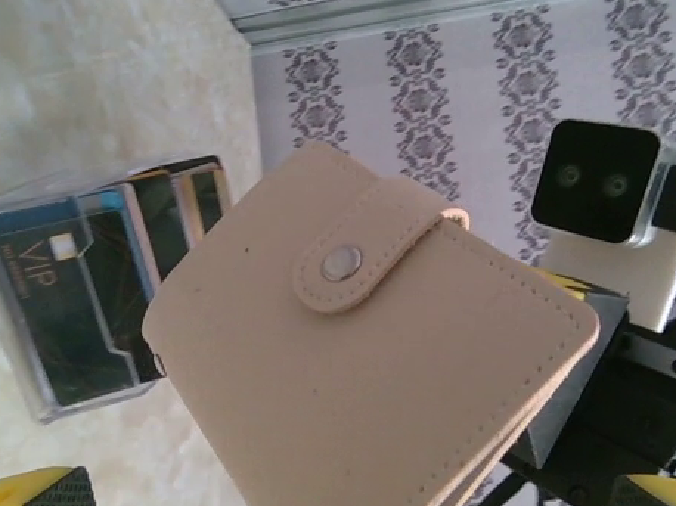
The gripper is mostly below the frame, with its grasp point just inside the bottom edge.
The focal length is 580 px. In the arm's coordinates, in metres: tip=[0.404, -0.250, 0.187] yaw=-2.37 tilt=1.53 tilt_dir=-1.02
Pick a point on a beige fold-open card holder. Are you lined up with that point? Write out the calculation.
Beige fold-open card holder: at (357, 353)
Going straight down, the gripper lands: left of the picture
Offset right in the picture ≈ 0.004 m
Offset up in the picture ≈ 0.037 m
Picture right, in the arm's axes = (cos(yaw), sin(yaw)) = (cos(-2.37), sin(-2.37)) = (-0.717, -0.697)
Picture up, in the arm's axes = (-sin(yaw), cos(yaw)) = (0.697, -0.717)
Move = offset right * picture right + offset up * picture up = 0.004 * (-0.717, -0.697) + 0.037 * (0.697, -0.717) = (0.023, -0.029) m
Target = tip + move = (0.404, -0.250) + (0.023, -0.029) = (0.427, -0.279) m
Length of the move = sqrt(0.023^2 + (-0.029)^2) = 0.037 m
Lined up (within 0.02 m)? 0.037 >= 0.02, so no
